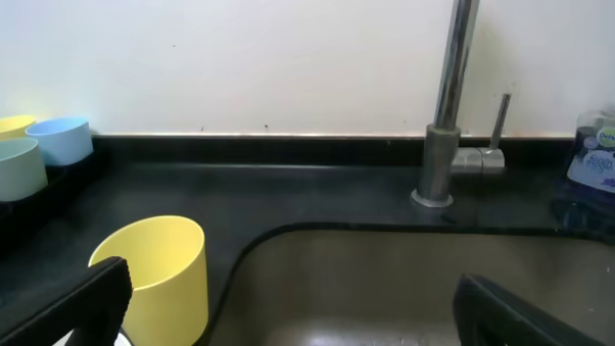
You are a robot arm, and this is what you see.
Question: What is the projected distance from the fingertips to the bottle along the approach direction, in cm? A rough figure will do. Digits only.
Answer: 25

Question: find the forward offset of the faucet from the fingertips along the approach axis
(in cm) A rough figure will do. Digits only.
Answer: 25

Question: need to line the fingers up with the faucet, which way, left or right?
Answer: right

